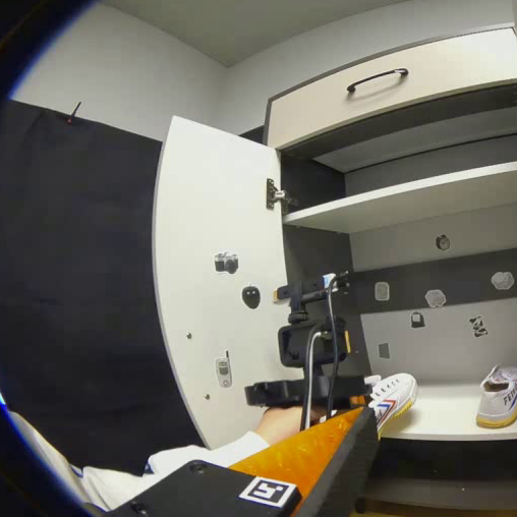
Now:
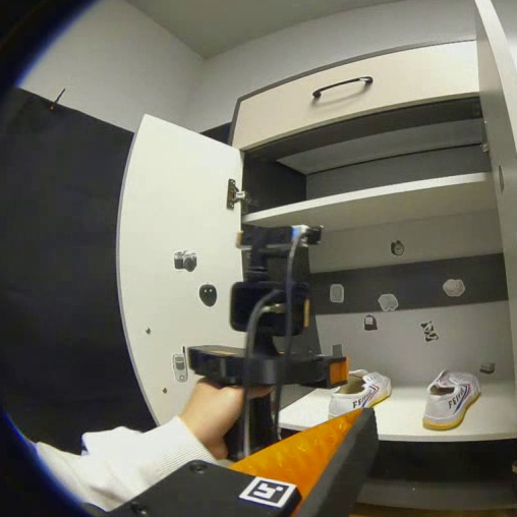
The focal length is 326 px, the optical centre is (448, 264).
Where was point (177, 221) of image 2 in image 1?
[215, 223]
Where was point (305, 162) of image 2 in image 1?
[342, 160]
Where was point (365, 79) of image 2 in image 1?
[401, 71]
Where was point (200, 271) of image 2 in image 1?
[242, 273]
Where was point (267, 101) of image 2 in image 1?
[299, 99]
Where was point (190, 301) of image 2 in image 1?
[233, 304]
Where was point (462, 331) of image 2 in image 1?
[512, 325]
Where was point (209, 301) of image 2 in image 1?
[252, 303]
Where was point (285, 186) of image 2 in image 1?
[324, 185]
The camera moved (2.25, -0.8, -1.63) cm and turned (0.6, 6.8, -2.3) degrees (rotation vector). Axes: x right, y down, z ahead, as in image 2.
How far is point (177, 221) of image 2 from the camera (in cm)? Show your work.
Match in image 1: (215, 223)
Lens distortion: too large to triangulate
Depth ≈ 36.0 cm
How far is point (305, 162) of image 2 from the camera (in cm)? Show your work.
Match in image 1: (342, 160)
Lens distortion: too large to triangulate
Depth ≈ 69.0 cm
